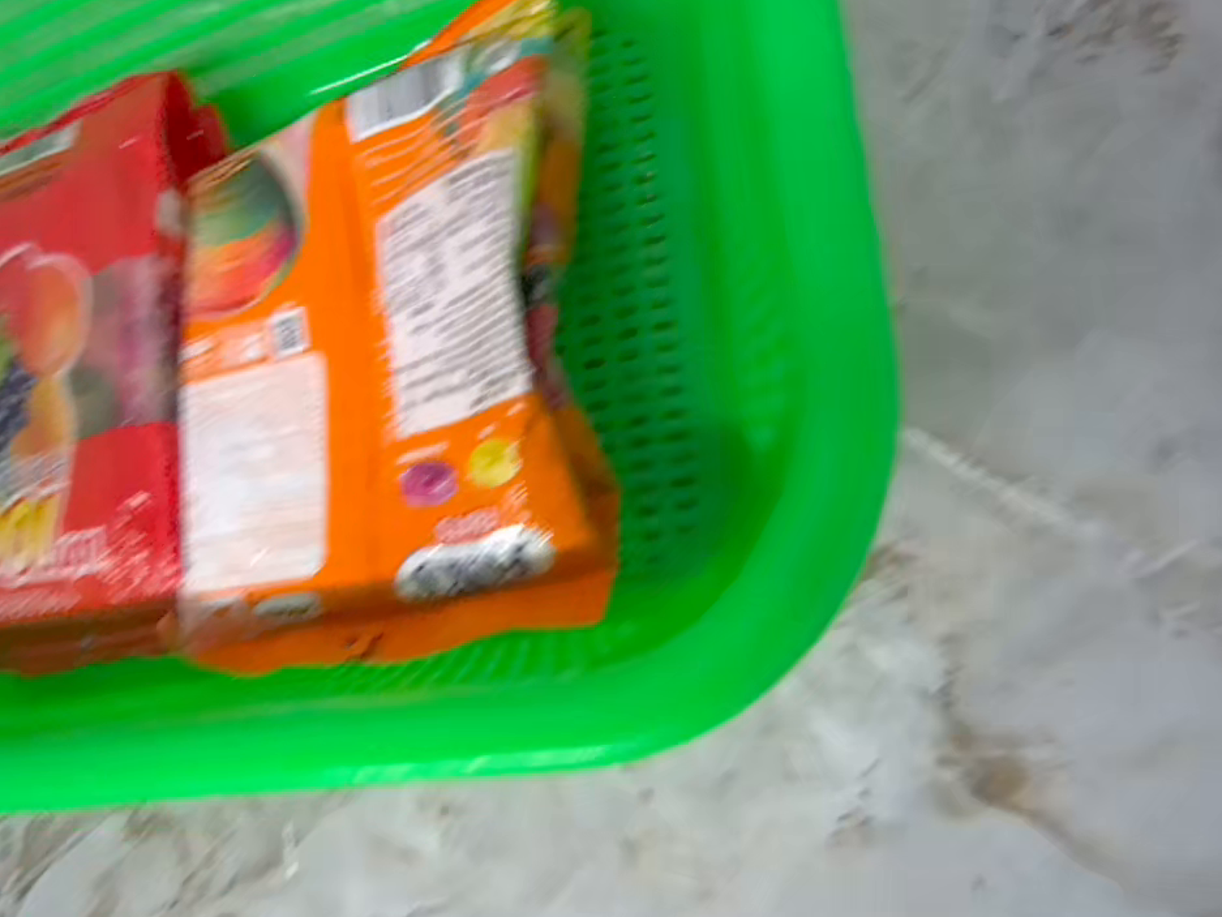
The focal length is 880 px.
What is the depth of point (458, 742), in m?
0.179
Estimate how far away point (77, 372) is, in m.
0.281
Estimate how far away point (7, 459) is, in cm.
29.1
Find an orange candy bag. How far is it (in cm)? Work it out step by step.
Location: (397, 478)
Edge pixels: (367, 86), (406, 659)
Apparent size = √((406 - 367)² + (659 - 86)²) = 574 px
True size ≈ 14.9 cm
Depth = focal length × true size / apparent size = 880 × 14.9 / 574 = 22.8 cm
